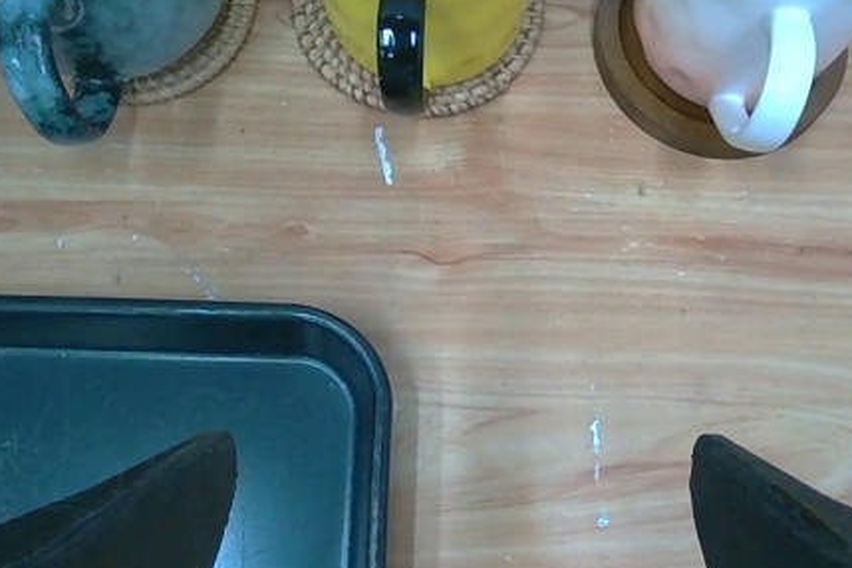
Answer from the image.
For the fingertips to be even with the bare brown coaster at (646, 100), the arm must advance 20.5 cm.
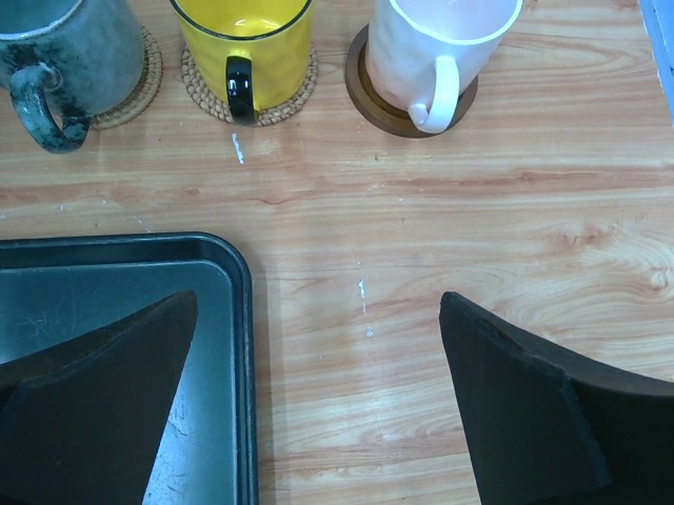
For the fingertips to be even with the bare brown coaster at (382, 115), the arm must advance 20.5 cm.
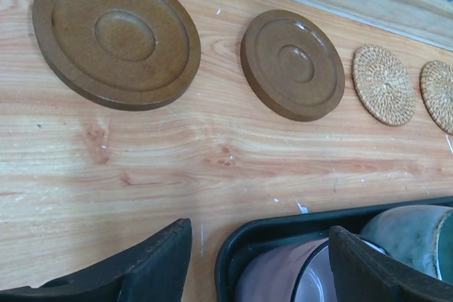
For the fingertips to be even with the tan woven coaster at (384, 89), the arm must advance 23.3 cm.
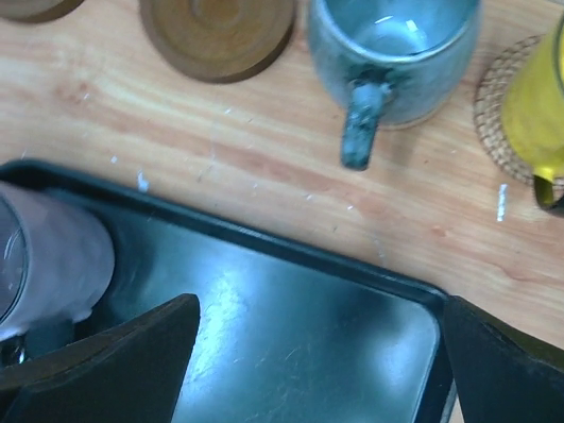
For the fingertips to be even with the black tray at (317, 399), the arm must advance 2.5 cm.
